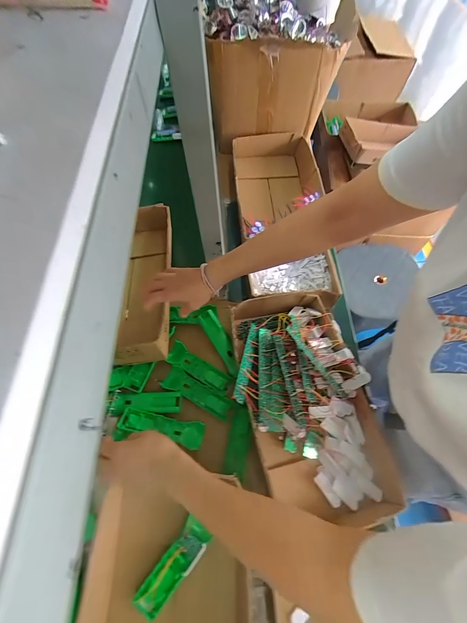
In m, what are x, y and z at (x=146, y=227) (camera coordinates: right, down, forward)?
(-0.249, -0.239, 0.786)

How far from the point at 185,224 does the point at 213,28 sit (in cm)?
55.4

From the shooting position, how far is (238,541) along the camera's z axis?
0.965 ft

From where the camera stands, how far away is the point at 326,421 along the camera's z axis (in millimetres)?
523

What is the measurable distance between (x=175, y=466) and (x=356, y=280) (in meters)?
0.959

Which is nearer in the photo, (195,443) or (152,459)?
(152,459)

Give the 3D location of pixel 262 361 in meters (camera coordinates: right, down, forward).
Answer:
(0.058, 0.099, 0.540)

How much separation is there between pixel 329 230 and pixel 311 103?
0.641 m

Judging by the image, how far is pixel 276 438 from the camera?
53.7 cm

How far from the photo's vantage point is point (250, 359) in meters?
0.531

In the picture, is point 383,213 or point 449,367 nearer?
point 449,367

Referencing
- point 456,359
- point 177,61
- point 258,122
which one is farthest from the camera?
point 258,122

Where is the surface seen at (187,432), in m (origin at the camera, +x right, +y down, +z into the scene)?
(-0.090, 0.238, 0.543)

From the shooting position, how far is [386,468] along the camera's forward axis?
0.515 metres

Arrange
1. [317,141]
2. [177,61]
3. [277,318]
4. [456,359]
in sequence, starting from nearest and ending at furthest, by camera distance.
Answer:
[456,359] < [177,61] < [277,318] < [317,141]

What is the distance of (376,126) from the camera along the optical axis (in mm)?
1218

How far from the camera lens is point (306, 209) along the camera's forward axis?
1.363ft

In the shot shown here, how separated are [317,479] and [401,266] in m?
0.874

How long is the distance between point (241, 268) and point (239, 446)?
34.3cm

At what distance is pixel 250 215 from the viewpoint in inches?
31.78

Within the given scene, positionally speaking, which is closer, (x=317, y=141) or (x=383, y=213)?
(x=383, y=213)

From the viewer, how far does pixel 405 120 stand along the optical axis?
4.227 ft

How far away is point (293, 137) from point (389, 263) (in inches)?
22.67
